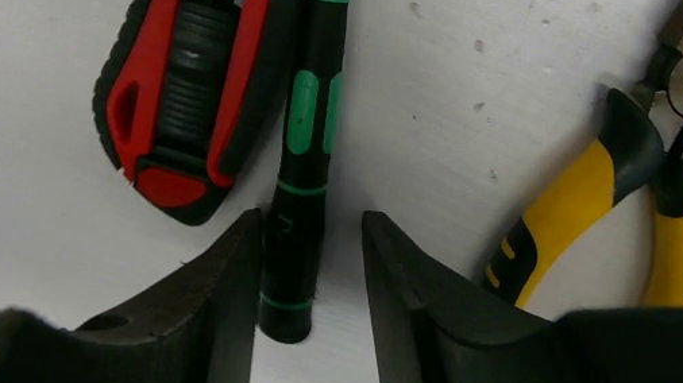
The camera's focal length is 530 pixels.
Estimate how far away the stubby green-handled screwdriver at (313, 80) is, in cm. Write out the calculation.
True size ~ 1.2 cm
Edge pixels: (292, 78), (340, 84)
Apparent size = sqrt((340 - 292)**2 + (84 - 78)**2) = 48 px
Depth = focal length * true size / apparent size = 530 * 1.2 / 48 = 13.2 cm
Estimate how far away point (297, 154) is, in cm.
13.0
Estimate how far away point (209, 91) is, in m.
0.12
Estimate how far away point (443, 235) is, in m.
0.15
